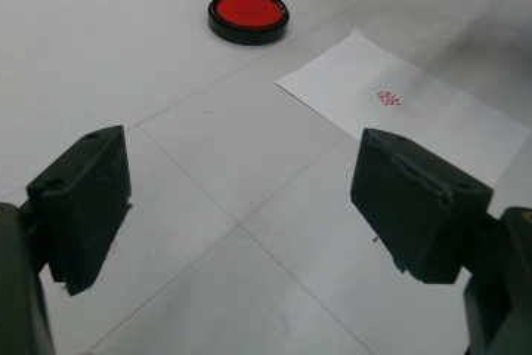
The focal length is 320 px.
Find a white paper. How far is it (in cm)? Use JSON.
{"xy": [359, 85], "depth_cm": 23.9}
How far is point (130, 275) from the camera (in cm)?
14.8
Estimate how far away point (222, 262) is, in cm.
15.4
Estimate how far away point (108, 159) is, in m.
0.092
